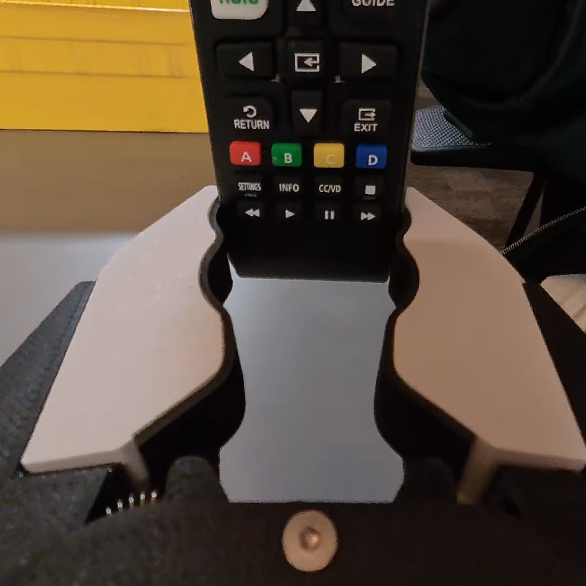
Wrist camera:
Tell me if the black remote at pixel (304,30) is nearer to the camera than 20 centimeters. Yes
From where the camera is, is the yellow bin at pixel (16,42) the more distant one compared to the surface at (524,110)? Yes
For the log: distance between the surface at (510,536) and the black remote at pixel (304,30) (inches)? Roughly 3.3 inches.
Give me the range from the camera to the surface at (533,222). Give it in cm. Roughly 109.6 centimeters from the viewpoint.
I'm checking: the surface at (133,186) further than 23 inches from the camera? No
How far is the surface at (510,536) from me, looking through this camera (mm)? It's 54 millimeters away.
